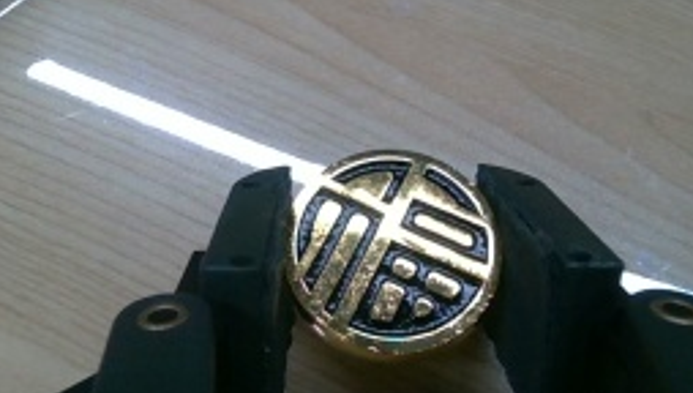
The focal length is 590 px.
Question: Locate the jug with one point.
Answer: I can't find the jug in this picture.

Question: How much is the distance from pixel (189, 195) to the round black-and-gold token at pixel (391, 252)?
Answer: Approximately 6 cm.

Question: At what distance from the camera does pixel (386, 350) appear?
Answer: Approximately 8 cm.

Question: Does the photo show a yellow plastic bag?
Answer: No.

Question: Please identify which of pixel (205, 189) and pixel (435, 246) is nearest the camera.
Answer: Pixel (435, 246).

